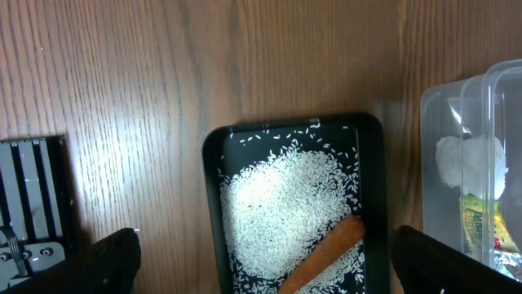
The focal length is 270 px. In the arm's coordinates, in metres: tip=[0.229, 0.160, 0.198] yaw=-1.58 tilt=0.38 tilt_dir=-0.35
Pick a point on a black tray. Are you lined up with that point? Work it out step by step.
Black tray: pixel (363, 131)
Going straight down, the gripper lands at: (238, 158)
Offset right in the image ≈ 0.142 m
Offset up in the image ≈ 0.032 m
Image right, in the arm's axes = (cos(yaw), sin(yaw)) = (cos(-1.58), sin(-1.58)) = (-0.009, -1.000)
Image up, in the arm's axes = (-sin(yaw), cos(yaw)) = (1.000, -0.009)
Move = offset right × image right + offset up × image up = 0.142 × (-0.009, -1.000) + 0.032 × (1.000, -0.009) = (0.031, -0.142) m
New position = tip + move = (0.229, 0.160) + (0.031, -0.142) = (0.260, 0.018) m
Length of the move = √(0.031² + (-0.142)²) = 0.145 m
Lined up (within 0.02 m)? 0.145 ≥ 0.02, so no
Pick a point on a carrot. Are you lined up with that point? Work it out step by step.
Carrot: pixel (347, 233)
Going straight down, the gripper lands at: (238, 158)
Offset right in the image ≈ 0.123 m
Offset up in the image ≈ -0.084 m
Image right, in the arm's axes = (cos(yaw), sin(yaw)) = (cos(-1.58), sin(-1.58)) = (-0.009, -1.000)
Image up, in the arm's axes = (-sin(yaw), cos(yaw)) = (1.000, -0.009)
Move = offset right × image right + offset up × image up = 0.123 × (-0.009, -1.000) + (-0.084) × (1.000, -0.009) = (-0.085, -0.122) m
New position = tip + move = (0.229, 0.160) + (-0.085, -0.122) = (0.144, 0.038) m
Length of the move = √((-0.085)² + (-0.122)²) = 0.149 m
Lined up (within 0.02 m)? 0.149 ≥ 0.02, so no
